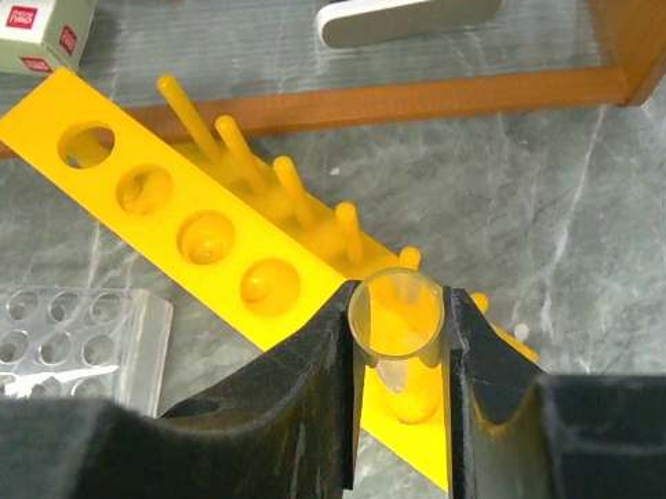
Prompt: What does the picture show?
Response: A black gripper holds a clear tube over a yellow rack with holes and pegs, on a grey marbled surface with a clear multi-well plate or rack nearby.

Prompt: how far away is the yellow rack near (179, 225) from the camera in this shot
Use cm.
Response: 23.5

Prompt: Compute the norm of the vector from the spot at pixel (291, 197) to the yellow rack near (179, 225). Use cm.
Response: 6.0

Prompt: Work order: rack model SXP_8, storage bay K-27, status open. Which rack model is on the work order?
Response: The rack model is SXP_8.

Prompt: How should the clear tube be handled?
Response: Grip it gently and keep it upright so it doesn't crack or knock against its surroundings.

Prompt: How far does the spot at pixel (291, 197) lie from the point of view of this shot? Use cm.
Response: 27.9

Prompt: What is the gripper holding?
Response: A clear test tube

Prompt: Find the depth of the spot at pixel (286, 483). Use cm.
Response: 6.9

